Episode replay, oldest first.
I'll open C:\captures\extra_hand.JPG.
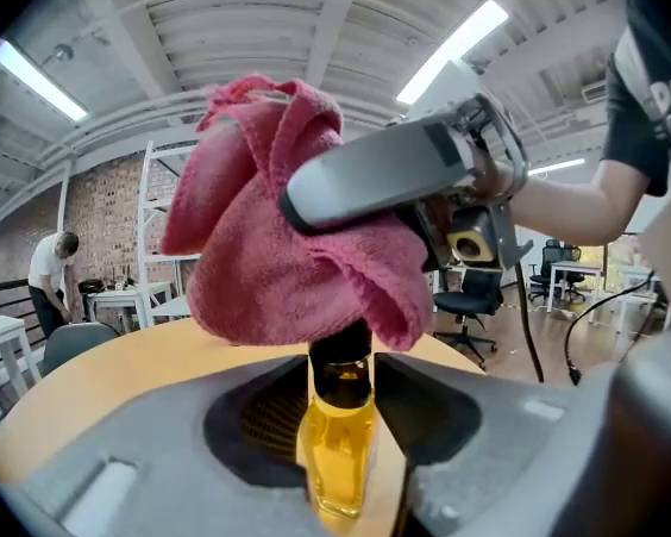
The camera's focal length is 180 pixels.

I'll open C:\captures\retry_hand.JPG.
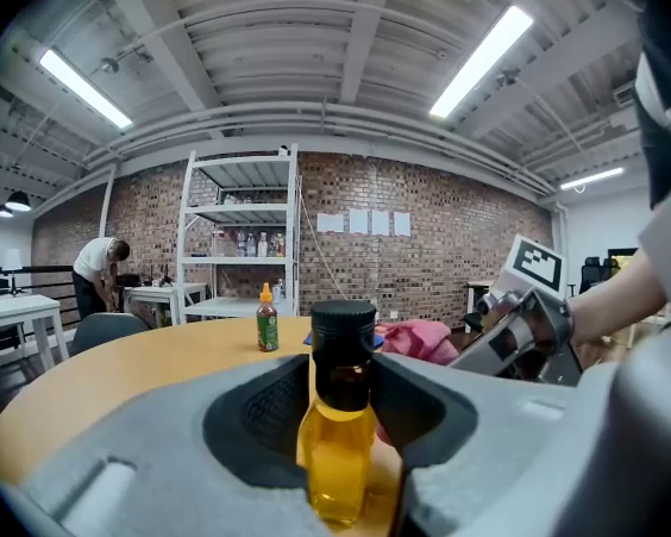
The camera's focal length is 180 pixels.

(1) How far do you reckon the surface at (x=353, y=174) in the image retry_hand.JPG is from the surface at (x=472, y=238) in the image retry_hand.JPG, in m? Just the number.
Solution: 1.99
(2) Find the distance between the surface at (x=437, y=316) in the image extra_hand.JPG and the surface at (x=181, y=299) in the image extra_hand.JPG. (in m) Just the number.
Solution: 3.14
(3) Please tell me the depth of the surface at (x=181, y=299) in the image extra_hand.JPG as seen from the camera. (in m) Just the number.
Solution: 1.42
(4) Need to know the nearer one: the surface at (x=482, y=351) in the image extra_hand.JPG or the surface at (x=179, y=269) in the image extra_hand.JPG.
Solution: surface at (x=482, y=351) in the image extra_hand.JPG
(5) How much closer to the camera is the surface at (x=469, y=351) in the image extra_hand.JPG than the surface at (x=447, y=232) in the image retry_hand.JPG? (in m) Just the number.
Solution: 0.85
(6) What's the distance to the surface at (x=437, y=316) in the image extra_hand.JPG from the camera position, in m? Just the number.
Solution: 2.36
